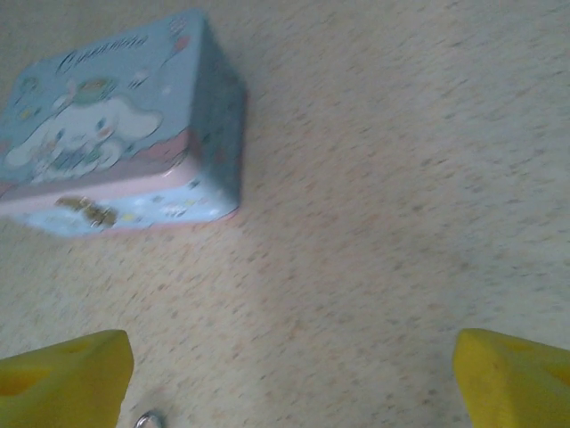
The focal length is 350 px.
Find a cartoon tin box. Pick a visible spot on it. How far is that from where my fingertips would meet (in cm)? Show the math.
Where the fingertips would meet: at (291, 347), depth ≈ 9.3 cm
Cartoon tin box: at (121, 128), depth ≈ 21.0 cm
Forward = object depth - fingertip depth = 21.0 - 9.3 = 11.7 cm
Right of the fingertips ≈ -10.1 cm
Down from the fingertips ≈ -8.8 cm
Total distance = √(forward² + right² + down²) = √(11.7² + (-10.1)² + (-8.8)²) = 17.8 cm
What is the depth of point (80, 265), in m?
0.28
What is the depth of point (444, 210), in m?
0.20
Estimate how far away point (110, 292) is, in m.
0.26
